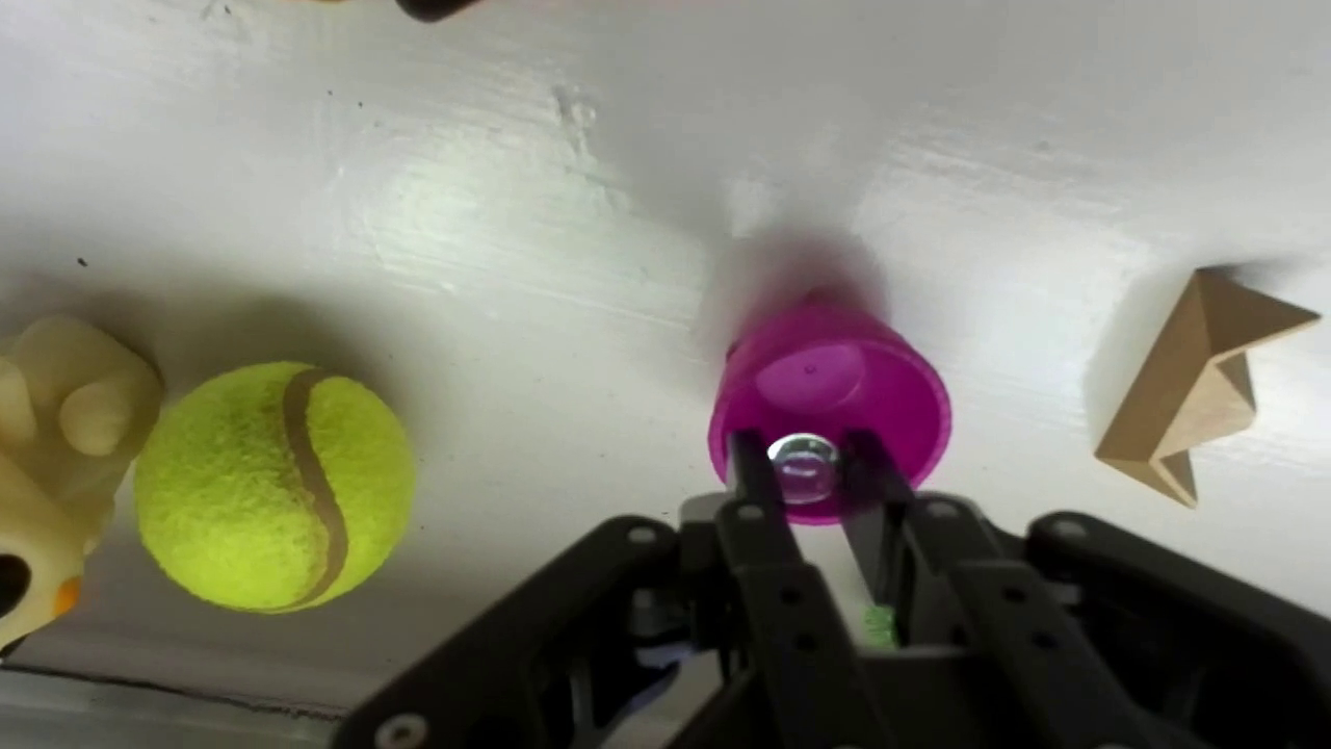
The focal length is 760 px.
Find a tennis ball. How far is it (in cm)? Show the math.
Position in the image: (277, 487)
Endpoints: (260, 364), (289, 613)
Size in the image = sqrt((289 - 260)^2 + (613 - 364)^2) = 251 px
Actual size: about 6.2 cm
Depth = focal length * actual size / size in the image = 760 * 6.2 / 251 = 18.8 cm
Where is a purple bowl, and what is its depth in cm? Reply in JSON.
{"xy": [899, 399], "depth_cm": 19.8}
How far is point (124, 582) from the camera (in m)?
0.27
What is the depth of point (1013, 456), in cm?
23.5
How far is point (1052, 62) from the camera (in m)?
0.17
